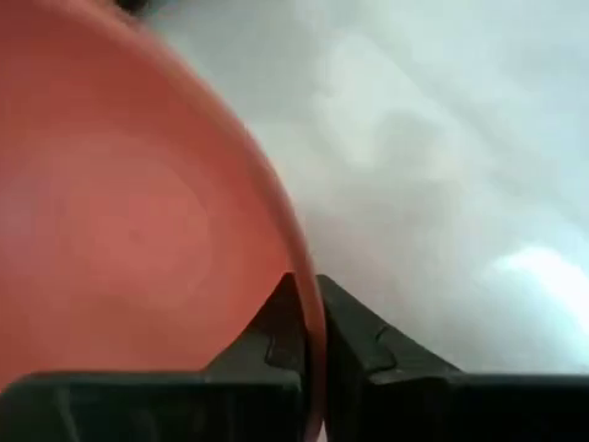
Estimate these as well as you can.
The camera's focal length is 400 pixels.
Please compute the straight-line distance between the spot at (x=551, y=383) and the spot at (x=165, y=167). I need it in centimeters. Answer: 10.6 cm.
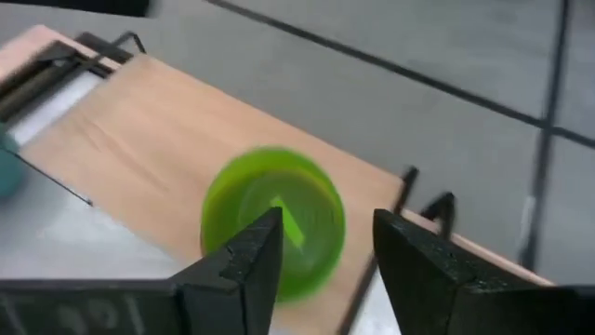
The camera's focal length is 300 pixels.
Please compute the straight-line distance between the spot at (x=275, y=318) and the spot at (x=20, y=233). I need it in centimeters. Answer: 44.3 cm.
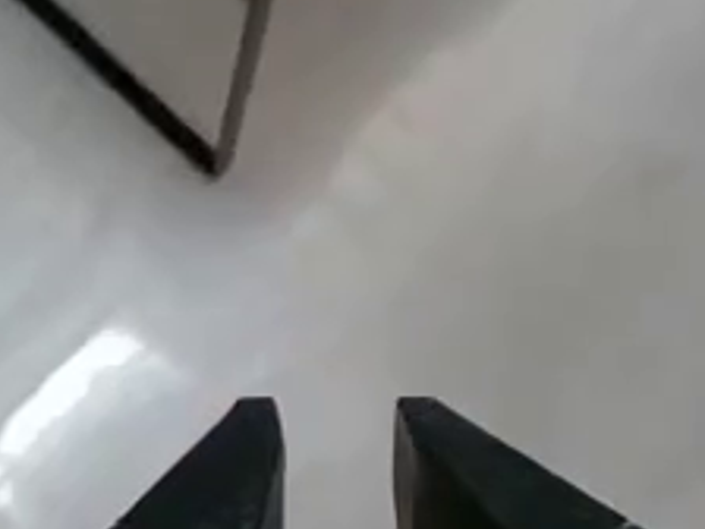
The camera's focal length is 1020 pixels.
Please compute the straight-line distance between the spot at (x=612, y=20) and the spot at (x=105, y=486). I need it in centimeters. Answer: 33.1 cm.
